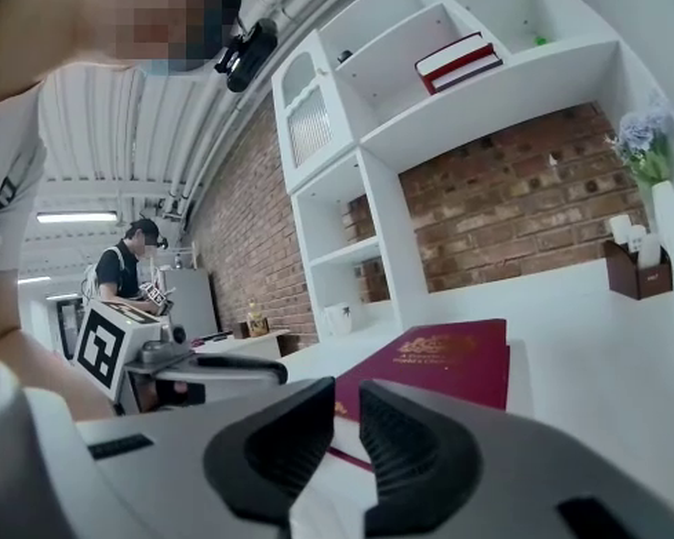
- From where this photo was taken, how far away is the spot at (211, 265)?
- ~230.7 cm
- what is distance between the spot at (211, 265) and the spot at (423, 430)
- ~272.2 cm
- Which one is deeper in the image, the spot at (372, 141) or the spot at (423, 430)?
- The spot at (372, 141)
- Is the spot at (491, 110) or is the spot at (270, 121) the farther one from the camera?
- The spot at (270, 121)
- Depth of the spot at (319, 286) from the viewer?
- ~65.6 cm
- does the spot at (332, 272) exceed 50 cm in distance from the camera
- Yes
